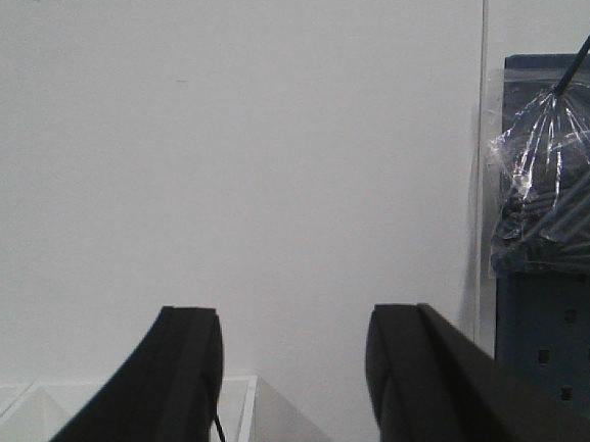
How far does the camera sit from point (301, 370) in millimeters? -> 738
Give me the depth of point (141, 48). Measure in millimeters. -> 663
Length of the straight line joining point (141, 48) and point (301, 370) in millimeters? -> 495
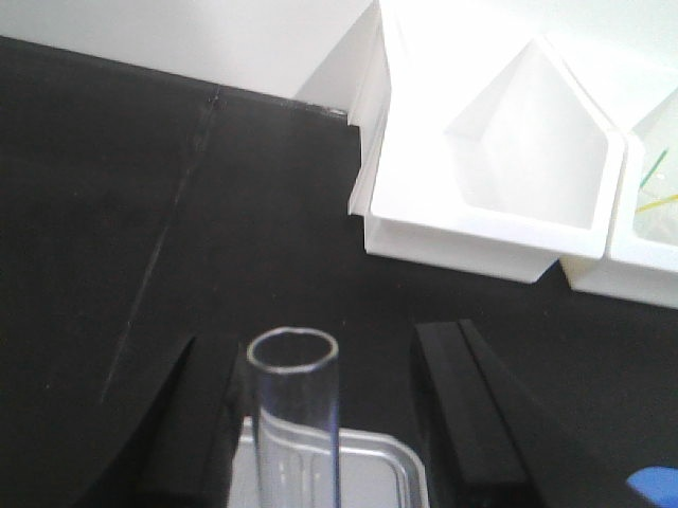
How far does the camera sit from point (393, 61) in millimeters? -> 352
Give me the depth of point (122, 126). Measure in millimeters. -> 419
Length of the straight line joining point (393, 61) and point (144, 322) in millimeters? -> 228
